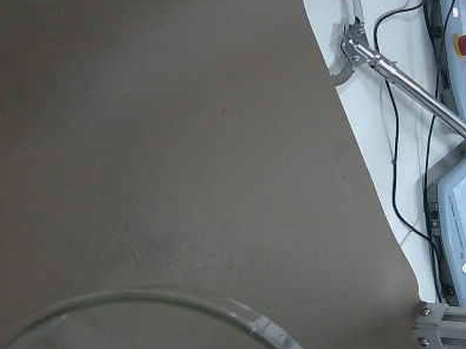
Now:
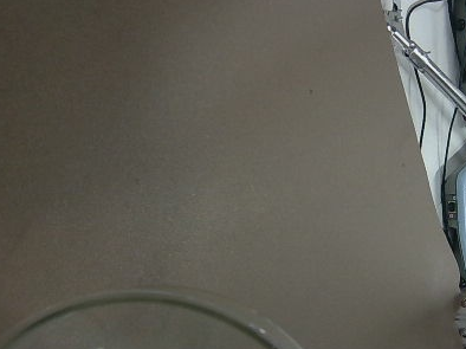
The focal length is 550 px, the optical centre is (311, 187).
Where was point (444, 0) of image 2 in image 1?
[418, 9]
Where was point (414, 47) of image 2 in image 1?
[380, 58]
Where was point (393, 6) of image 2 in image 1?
[355, 19]
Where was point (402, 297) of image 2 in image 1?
[354, 309]
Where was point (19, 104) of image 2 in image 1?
out of view
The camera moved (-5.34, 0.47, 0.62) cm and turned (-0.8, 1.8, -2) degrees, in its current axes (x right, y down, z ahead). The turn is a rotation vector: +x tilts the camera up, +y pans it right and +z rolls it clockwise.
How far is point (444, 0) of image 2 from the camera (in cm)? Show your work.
Same point in image 1: (418, 9)
Lens distortion: small
With the camera's turn undone = (418, 9) rotated by (0.8, -1.8, 2) degrees = (407, 5)
Disparity in x = 407 - 444 = -37 px
Pixels from centre = 407 - 311 = 96 px
Depth = (focal length · move right - pixels from centre · move ahead) / disparity = (550 · (-5.34) - 96 · 0.62) / (-37) = (-2937 - 59.52) / (-37) = -2996.52 / (-37) = 81.0 cm
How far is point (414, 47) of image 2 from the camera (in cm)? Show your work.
Same point in image 1: (380, 58)
Lens distortion: small
With the camera's turn undone = (380, 58) rotated by (0.8, -1.8, 2) degrees = (367, 53)
Disparity in x = 367 - 414 = -47 px
Pixels from centre = 367 - 311 = 56 px
Depth = (focal length · move right - pixels from centre · move ahead) / disparity = (550 · (-5.34) - 56 · 0.62) / (-47) = (-2937 - 34.72) / (-47) = -2971.72 / (-47) = 63.2 cm
